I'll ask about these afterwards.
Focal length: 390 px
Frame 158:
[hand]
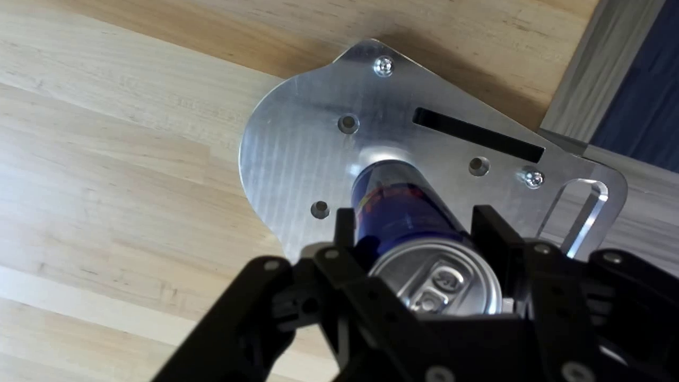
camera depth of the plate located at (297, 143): 0.289 m
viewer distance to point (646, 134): 1.009 m
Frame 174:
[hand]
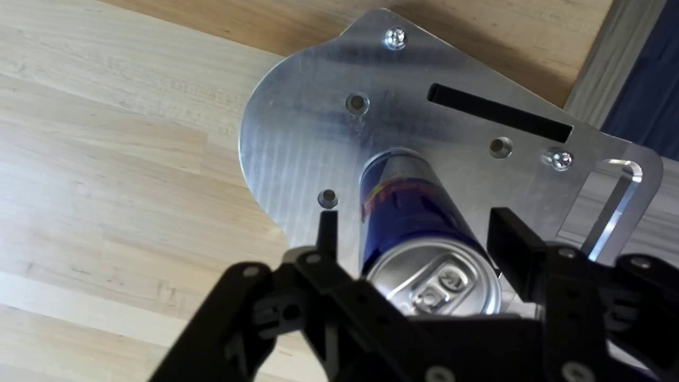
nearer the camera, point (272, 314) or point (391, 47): point (272, 314)
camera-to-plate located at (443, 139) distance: 0.268 m
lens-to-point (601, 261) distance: 0.295 m
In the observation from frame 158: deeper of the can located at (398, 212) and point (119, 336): point (119, 336)
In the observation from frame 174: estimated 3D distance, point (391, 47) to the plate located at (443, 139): 0.071 m
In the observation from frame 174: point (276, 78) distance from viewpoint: 0.255 m
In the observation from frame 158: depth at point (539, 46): 0.280 m
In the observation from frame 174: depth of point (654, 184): 0.275 m
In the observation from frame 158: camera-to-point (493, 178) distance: 0.297 m
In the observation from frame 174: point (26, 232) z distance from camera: 0.316 m
